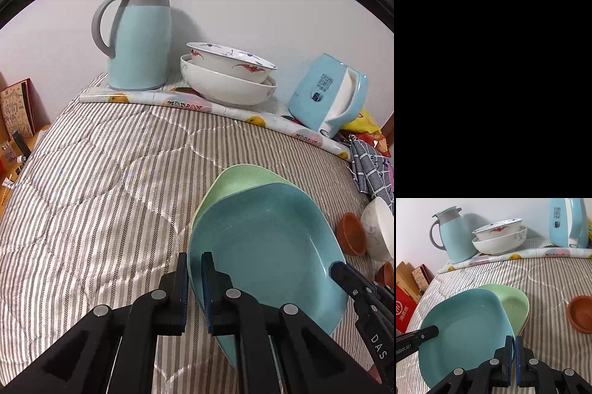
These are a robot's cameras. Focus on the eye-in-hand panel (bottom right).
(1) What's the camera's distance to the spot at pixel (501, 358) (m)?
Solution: 0.075 m
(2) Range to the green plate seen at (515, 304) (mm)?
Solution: 209 mm
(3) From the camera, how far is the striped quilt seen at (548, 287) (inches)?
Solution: 8.9 in
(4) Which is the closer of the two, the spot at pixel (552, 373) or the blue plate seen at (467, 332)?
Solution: The spot at pixel (552, 373)
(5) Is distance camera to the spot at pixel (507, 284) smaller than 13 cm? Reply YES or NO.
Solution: NO
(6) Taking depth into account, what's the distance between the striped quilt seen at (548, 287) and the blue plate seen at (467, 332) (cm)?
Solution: 18.6 cm
